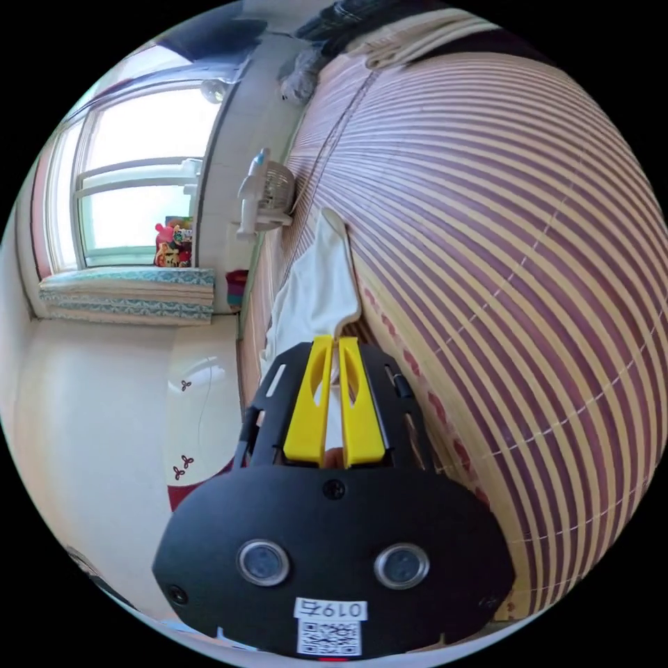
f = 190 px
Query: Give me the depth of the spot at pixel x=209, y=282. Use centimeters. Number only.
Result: 149.6
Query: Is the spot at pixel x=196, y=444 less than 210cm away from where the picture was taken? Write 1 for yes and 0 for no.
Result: 1
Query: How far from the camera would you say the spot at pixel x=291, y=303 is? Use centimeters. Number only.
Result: 42.5
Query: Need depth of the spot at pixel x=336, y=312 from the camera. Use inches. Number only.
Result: 9.8
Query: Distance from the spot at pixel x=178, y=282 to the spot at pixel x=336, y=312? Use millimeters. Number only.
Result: 1851
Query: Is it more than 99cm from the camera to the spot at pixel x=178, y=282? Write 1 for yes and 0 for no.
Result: 1
